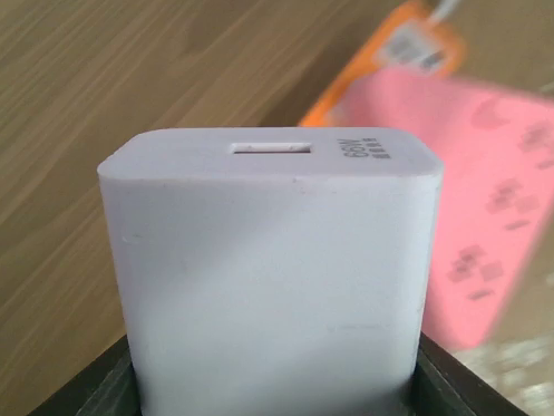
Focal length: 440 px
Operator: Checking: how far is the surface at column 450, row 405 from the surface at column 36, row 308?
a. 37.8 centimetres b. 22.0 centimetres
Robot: b
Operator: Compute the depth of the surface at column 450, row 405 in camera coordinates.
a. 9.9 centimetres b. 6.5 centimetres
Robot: b
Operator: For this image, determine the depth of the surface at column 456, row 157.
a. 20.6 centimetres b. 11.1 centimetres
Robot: a
